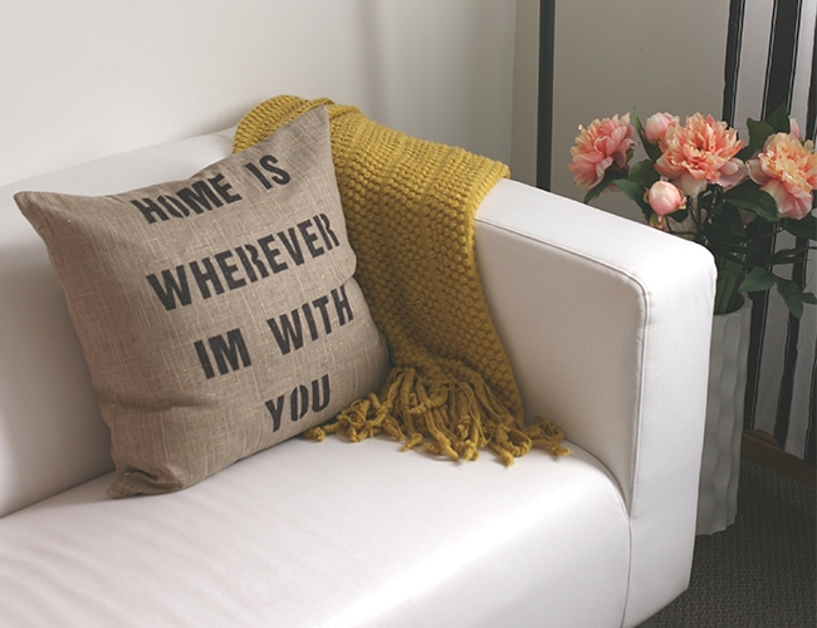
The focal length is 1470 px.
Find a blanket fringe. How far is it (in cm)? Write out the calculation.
Position in the image: (443, 418)
Edges: (307, 431), (561, 433)
Apparent size = √((561 - 307)² + (433 - 431)²) = 254 px
Actual size ≈ 35.7 cm
Distance = focal length × actual size / apparent size = 1470 × 35.7 / 254 = 206.6 cm
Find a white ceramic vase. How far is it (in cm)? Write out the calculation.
Position in the image: (724, 420)
Edges: (712, 533), (744, 299)
Apparent size = √((744 - 712)² + (533 - 299)²) = 236 px
Actual size ≈ 37.2 cm
Distance = focal length × actual size / apparent size = 1470 × 37.2 / 236 = 231.7 cm
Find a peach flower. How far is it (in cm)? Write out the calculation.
Position in the image: (700, 155)
Edges: (663, 153), (742, 162)
Apparent size = √((742 - 663)² + (162 - 153)²) = 80 px
Actual size ≈ 11.6 cm
Distance = focal length × actual size / apparent size = 1470 × 11.6 / 80 = 213.2 cm
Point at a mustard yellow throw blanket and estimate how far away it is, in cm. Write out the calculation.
Position in the image: (420, 286)
Edges: (355, 108), (478, 452)
Apparent size = √((478 - 355)² + (452 - 108)²) = 365 px
Actual size ≈ 52.9 cm
Distance = focal length × actual size / apparent size = 1470 × 52.9 / 365 = 213.0 cm
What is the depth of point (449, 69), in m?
2.760
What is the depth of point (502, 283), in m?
2.062
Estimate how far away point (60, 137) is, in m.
2.269
